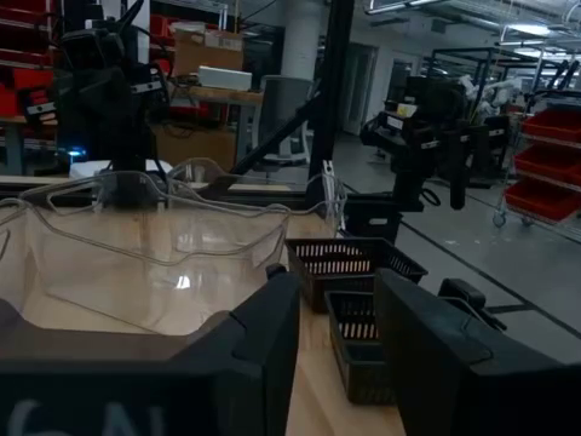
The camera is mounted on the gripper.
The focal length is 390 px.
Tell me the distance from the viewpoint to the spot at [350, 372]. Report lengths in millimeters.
Approx. 328mm

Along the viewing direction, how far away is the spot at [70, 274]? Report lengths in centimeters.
Approx. 47.3cm

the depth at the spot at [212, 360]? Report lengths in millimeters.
Approx. 59mm

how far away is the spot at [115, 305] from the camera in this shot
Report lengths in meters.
Approx. 0.427m

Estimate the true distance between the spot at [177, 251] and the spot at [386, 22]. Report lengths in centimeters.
Approx. 458.9cm

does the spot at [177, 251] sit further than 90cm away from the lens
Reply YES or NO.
NO

